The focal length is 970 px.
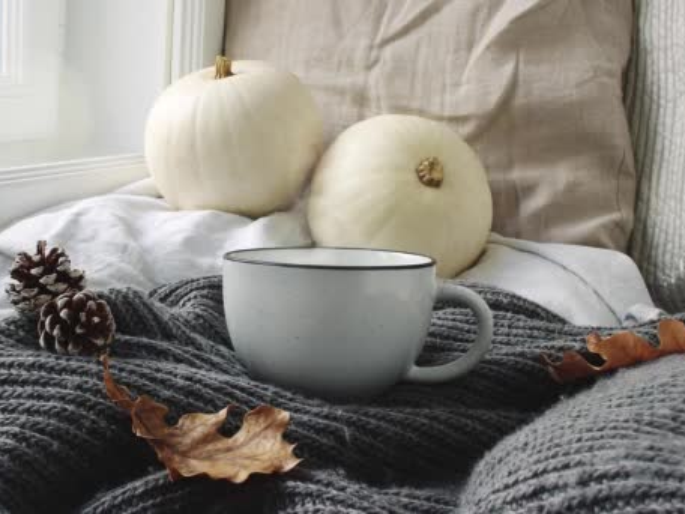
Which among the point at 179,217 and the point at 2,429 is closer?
the point at 2,429

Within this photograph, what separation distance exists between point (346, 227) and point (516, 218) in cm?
21

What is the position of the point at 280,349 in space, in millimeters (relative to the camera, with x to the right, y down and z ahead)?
(-38, 57, 592)

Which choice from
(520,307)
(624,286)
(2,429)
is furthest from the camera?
(624,286)

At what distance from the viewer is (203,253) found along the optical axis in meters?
0.92

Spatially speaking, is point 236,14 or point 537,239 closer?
point 537,239

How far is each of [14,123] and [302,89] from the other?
15.7 inches

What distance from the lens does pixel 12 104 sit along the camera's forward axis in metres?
1.17

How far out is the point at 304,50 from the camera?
1157mm

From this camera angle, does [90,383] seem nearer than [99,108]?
Yes

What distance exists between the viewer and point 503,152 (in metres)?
1.04

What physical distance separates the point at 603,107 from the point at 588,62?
0.05 meters

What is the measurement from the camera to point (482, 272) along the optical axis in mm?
945

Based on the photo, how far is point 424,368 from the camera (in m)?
0.64

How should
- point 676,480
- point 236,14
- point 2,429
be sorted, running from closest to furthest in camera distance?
point 676,480, point 2,429, point 236,14

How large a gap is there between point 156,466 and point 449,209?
481 mm

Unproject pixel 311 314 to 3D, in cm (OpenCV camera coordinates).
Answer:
(-2, 3, 58)

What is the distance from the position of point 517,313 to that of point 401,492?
0.28 m

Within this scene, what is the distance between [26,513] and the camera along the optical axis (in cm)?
49

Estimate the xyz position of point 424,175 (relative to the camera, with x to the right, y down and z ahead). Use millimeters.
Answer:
(78, -78, 930)

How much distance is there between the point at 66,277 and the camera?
70 cm

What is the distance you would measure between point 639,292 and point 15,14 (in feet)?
2.59

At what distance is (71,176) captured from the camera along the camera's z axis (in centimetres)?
105
